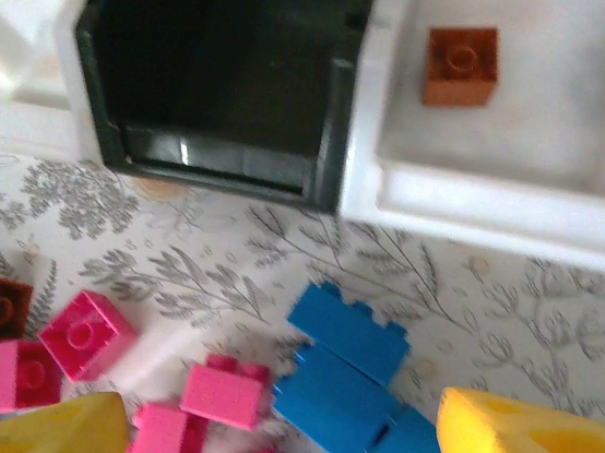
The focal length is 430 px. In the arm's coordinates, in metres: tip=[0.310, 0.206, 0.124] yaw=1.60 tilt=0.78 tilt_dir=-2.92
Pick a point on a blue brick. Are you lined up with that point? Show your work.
Blue brick: at (375, 348)
Spot straight below the gripper: (319, 402)
Offset right in the image ~ 0.024 m
Offset up in the image ~ 0.019 m
Image right, in the arm's axes = (cos(yaw), sin(yaw)) = (cos(1.60), sin(1.60)) = (-0.029, 1.000)
Image up, in the arm's axes = (-sin(yaw), cos(yaw)) = (-1.000, -0.029)
Move = offset right * image right + offset up * image up = 0.024 * (-0.029, 1.000) + 0.019 * (-1.000, -0.029) = (-0.020, 0.023) m
Target = tip + move = (0.310, 0.206) + (-0.020, 0.023) = (0.290, 0.229) m
Distance to move = sqrt((-0.020)**2 + 0.023**2) = 0.030 m
Lined up (within 0.02 m)? 0.030 >= 0.02, so no
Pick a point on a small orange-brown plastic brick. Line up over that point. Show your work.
Small orange-brown plastic brick: at (462, 70)
Spot straight below the gripper: (319, 402)
Offset right in the image ~ 0.075 m
Offset up in the image ~ 0.144 m
Image right, in the arm's axes = (cos(yaw), sin(yaw)) = (cos(1.60), sin(1.60)) = (-0.029, 1.000)
Image up, in the arm's axes = (-sin(yaw), cos(yaw)) = (-1.000, -0.029)
Move = offset right * image right + offset up * image up = 0.075 * (-0.029, 1.000) + 0.144 * (-1.000, -0.029) = (-0.146, 0.071) m
Target = tip + move = (0.310, 0.206) + (-0.146, 0.071) = (0.164, 0.277) m
Distance to move = sqrt((-0.146)**2 + 0.071**2) = 0.162 m
Already lined up (within 0.02 m)? 0.162 >= 0.02, so no
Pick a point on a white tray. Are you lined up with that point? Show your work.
White tray: at (490, 192)
Spot straight below the gripper: (319, 402)
Offset right in the image ~ 0.071 m
Offset up in the image ~ 0.074 m
Image right, in the arm's axes = (cos(yaw), sin(yaw)) = (cos(1.60), sin(1.60)) = (-0.029, 1.000)
Image up, in the arm's axes = (-sin(yaw), cos(yaw)) = (-1.000, -0.029)
Move = offset right * image right + offset up * image up = 0.071 * (-0.029, 1.000) + 0.074 * (-1.000, -0.029) = (-0.076, 0.069) m
Target = tip + move = (0.310, 0.206) + (-0.076, 0.069) = (0.234, 0.275) m
Distance to move = sqrt((-0.076)**2 + 0.069**2) = 0.103 m
Lined up (within 0.02 m)? 0.103 >= 0.02, so no
